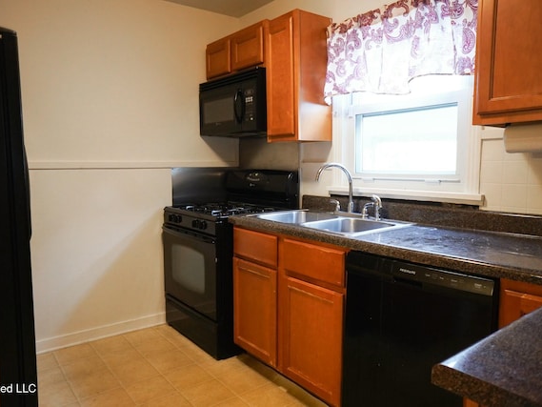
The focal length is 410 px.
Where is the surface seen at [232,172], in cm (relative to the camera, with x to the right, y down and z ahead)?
(-31, -25, 338)

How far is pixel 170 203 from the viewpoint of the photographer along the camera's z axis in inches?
126

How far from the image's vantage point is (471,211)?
204cm

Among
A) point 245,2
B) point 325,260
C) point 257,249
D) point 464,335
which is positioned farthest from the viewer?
point 245,2

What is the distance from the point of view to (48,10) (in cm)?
259

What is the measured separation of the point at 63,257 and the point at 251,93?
5.53 ft

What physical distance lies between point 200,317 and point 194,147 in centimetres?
134

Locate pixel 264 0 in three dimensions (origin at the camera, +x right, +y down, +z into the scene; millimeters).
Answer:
(-50, -1504, 3074)

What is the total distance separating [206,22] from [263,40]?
0.80 meters

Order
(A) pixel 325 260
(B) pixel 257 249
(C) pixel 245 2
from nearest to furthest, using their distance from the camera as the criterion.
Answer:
(A) pixel 325 260 < (B) pixel 257 249 < (C) pixel 245 2

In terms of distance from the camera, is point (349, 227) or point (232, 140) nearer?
point (349, 227)

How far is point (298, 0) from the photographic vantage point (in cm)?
289

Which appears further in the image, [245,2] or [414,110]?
[245,2]

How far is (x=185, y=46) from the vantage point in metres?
3.18

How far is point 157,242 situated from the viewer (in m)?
3.16

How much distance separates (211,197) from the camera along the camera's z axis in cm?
338

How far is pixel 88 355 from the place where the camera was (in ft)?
8.77

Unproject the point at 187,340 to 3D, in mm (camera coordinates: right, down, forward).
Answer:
(-586, 958, 2878)

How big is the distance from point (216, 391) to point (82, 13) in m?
2.52

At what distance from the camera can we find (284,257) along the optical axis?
2168 mm

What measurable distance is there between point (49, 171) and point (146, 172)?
653 millimetres

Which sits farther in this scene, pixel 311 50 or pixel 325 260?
pixel 311 50

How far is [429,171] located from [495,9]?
3.01 feet
